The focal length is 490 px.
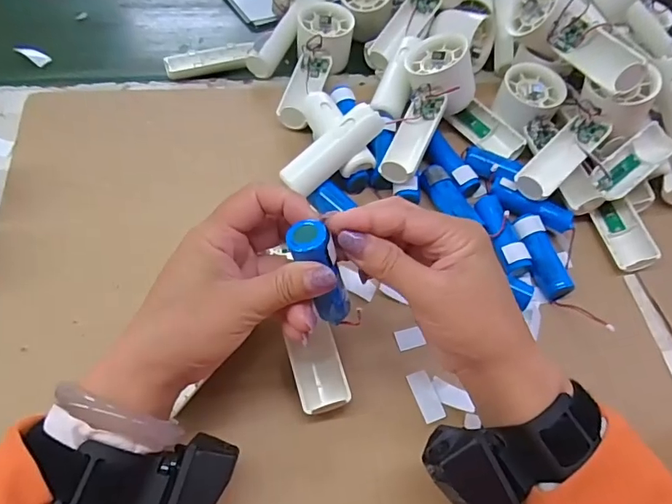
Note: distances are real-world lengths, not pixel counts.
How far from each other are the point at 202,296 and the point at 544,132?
14.29 inches

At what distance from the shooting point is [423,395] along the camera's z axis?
0.344 m

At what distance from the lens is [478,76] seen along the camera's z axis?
53.9 centimetres

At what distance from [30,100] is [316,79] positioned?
0.894 ft

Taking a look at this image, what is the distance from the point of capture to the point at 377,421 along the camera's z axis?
35.0 centimetres

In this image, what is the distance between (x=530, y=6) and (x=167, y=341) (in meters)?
0.433

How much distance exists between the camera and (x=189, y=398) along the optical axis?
1.045 ft

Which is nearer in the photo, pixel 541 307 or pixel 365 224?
pixel 365 224

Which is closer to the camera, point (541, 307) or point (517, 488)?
point (517, 488)

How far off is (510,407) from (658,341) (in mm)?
205

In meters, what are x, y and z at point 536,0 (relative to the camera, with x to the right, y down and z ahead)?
(0.185, -0.232, 0.448)

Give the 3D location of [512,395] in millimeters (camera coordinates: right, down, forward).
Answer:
(93, 76, 257)

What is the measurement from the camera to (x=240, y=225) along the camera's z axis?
262 mm

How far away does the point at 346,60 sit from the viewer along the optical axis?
20.41 inches

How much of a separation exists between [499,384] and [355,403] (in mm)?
125

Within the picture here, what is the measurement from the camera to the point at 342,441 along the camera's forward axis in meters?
0.343

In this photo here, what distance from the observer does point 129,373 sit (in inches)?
9.54

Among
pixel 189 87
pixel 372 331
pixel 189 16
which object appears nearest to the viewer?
pixel 372 331

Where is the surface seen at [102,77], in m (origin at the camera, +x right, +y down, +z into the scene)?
(-0.235, -0.175, 0.488)

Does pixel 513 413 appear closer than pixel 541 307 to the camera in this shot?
Yes

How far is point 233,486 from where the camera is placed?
312mm

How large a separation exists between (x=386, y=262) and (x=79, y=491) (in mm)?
183

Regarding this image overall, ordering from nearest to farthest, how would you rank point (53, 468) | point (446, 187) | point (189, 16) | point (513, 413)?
1. point (53, 468)
2. point (513, 413)
3. point (446, 187)
4. point (189, 16)
